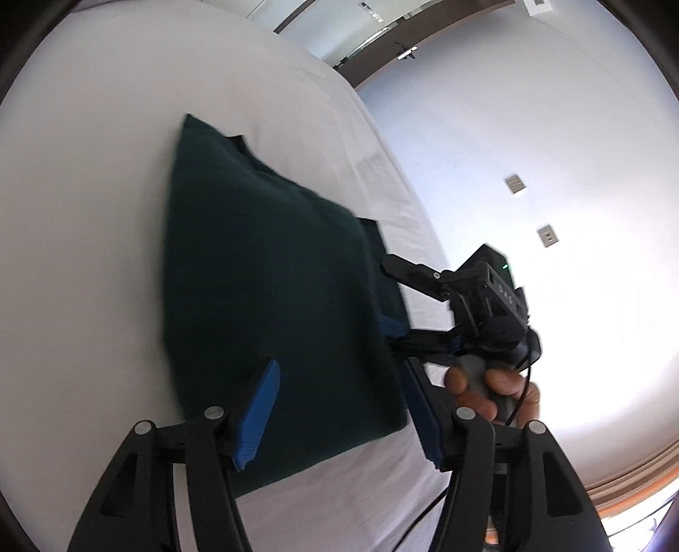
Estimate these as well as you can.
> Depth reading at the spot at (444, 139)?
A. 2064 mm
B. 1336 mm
B. 1336 mm
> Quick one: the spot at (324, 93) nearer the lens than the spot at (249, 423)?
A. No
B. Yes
A. No
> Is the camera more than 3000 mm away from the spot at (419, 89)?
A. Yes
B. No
B. No
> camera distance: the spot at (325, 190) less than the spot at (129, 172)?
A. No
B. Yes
A. No
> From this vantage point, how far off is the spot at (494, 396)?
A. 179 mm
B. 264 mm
A. 179 mm
